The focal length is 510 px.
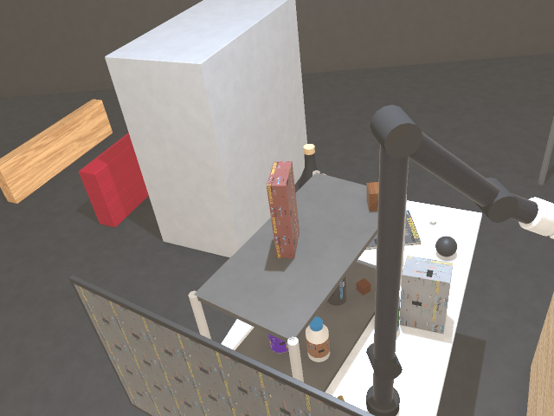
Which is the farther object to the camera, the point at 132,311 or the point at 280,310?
the point at 280,310

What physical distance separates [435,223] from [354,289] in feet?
1.21

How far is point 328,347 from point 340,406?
1.863 feet

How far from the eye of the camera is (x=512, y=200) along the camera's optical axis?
80.4 centimetres

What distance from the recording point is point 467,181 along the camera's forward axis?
75.7 cm

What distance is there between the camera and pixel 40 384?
200.1 centimetres

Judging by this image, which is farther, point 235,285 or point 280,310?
point 235,285

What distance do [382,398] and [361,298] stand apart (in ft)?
1.03

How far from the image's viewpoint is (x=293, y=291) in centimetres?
99.0

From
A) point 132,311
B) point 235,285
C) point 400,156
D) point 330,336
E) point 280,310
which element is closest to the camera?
point 400,156

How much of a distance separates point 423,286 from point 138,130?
4.977 feet

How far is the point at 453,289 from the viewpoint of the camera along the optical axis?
4.280 ft

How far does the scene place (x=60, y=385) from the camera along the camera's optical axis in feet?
6.52

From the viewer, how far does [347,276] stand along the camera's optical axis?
1362mm

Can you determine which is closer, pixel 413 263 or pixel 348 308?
pixel 413 263

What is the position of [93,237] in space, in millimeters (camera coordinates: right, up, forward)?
(-983, -160, 2722)

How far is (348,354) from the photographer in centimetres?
117.6

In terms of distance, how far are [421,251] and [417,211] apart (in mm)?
187

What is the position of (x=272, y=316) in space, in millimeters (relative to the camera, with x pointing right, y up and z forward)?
(-9, -202, 945)

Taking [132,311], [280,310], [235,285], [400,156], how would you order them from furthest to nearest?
[235,285] → [280,310] → [132,311] → [400,156]

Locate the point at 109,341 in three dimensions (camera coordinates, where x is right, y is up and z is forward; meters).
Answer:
(-0.290, -0.232, 0.882)

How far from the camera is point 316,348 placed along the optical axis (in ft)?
3.71

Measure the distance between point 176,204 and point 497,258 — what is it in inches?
58.46
